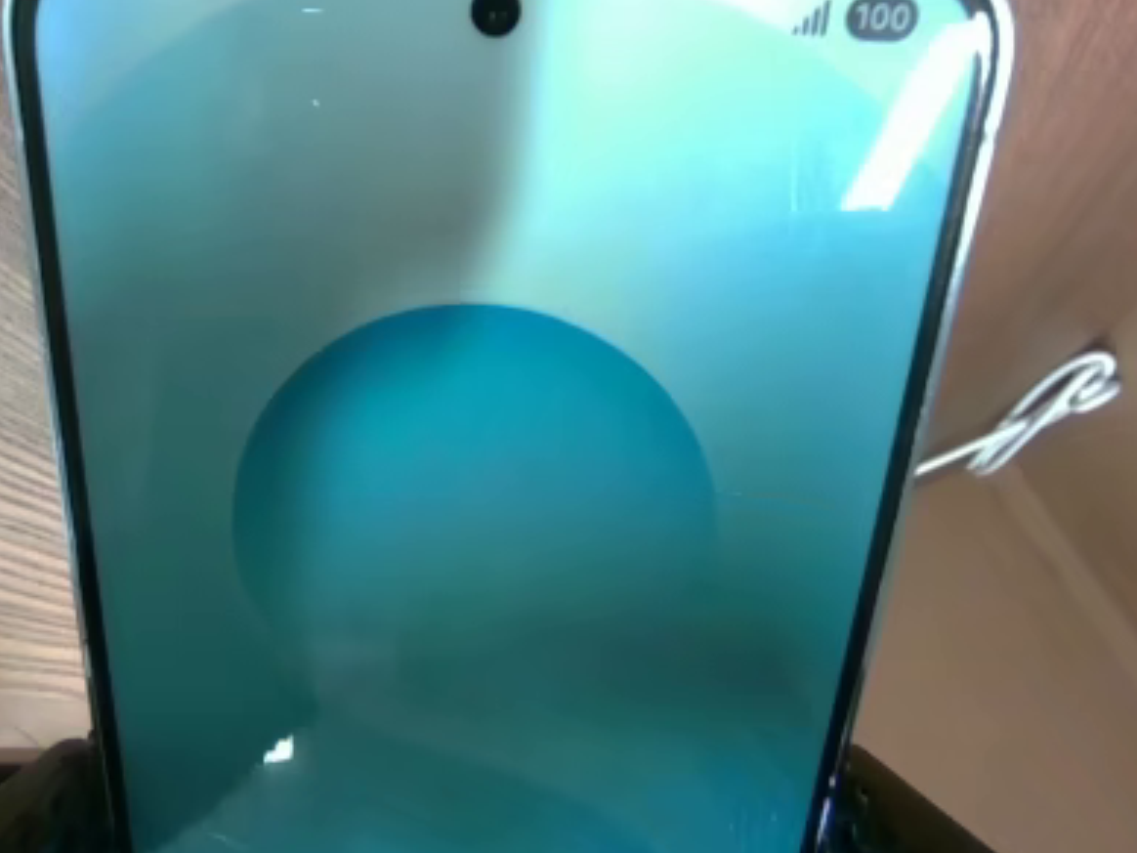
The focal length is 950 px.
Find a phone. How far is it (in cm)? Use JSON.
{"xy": [502, 197], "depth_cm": 6.9}
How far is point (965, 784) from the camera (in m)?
0.820
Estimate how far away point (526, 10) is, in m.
0.065
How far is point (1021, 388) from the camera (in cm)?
70.3
